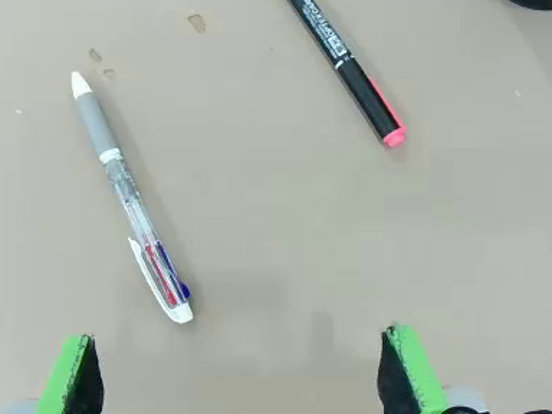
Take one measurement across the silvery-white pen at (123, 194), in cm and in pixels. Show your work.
Physical size ~ 13.4 cm
Edge pixels: (72, 87), (185, 322)
Size in pixels = sqrt((185 - 72)**2 + (322 - 87)**2) = 261 px
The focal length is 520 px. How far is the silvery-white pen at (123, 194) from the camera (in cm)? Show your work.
Distance from the camera = focal length * physical size / size in pixels = 520 * 13.4 / 261 = 26.7 cm
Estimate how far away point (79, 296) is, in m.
0.26
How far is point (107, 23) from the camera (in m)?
0.27
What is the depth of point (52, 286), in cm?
26.2
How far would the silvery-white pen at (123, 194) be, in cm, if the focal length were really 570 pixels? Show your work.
Distance from the camera = focal length * physical size / size in pixels = 570 * 13.4 / 261 = 29.3 cm
